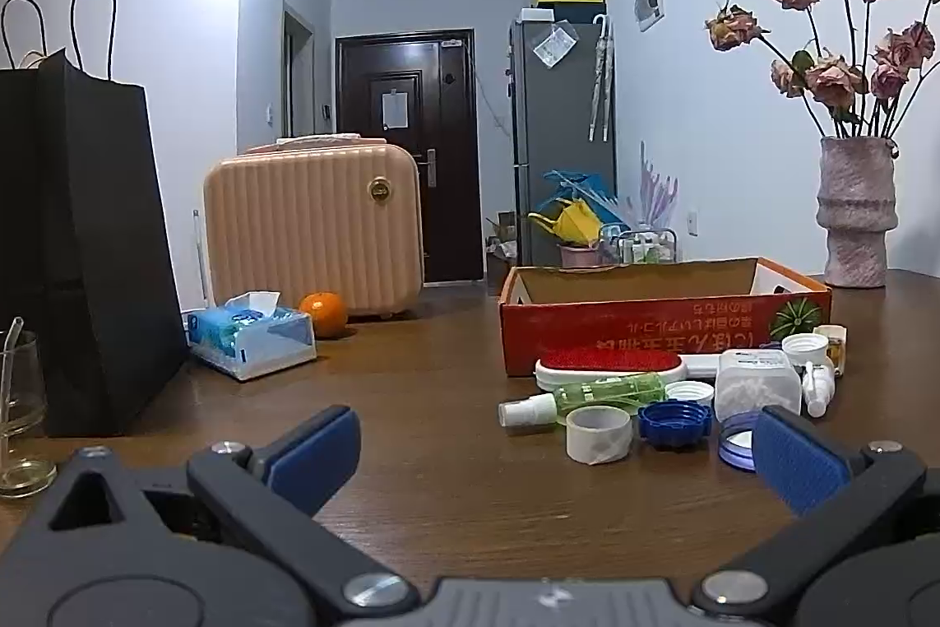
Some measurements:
Operator: Suppose the red cardboard box at <718, 305> gets bumped rightward in the photo. Does that move it toward the centre?
Robot: No.
Operator: To centre the red cardboard box at <718, 305> in the frame, would a right or left pan of the camera help?
Robot: Right.
